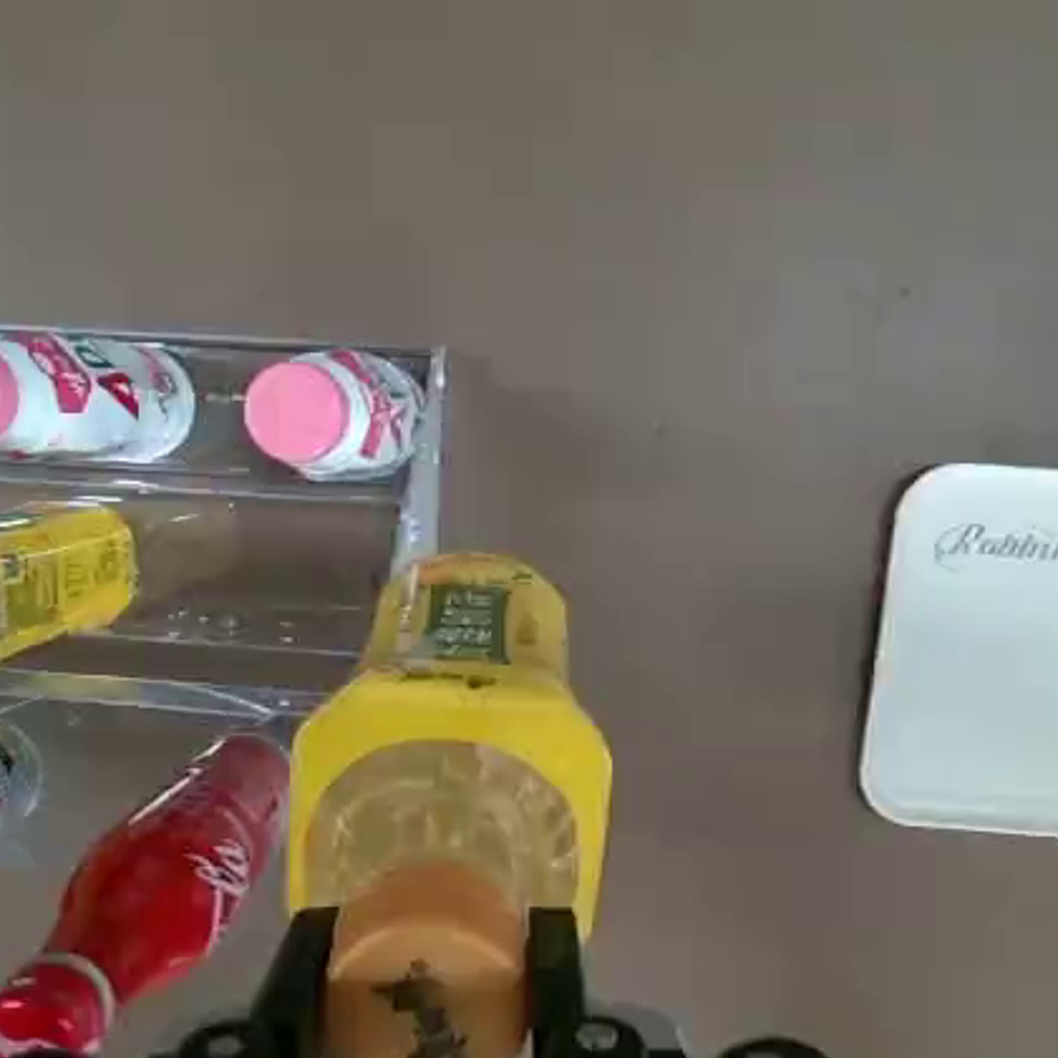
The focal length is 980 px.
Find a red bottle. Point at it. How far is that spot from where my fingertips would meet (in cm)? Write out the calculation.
Where the fingertips would meet: at (440, 950), depth ≈ 15.6 cm
Red bottle: at (152, 895), depth ≈ 30.3 cm
Forward = object depth - fingertip depth = 30.3 - 15.6 = 14.7 cm
Right of the fingertips ≈ -9.8 cm
Down from the fingertips ≈ 3.5 cm
Straight-line distance = √(forward² + right² + down²) = √(14.7² + (-9.8)² + 3.5²) = 18.0 cm
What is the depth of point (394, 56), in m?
0.544
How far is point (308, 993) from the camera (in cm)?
12.3
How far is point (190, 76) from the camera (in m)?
0.552
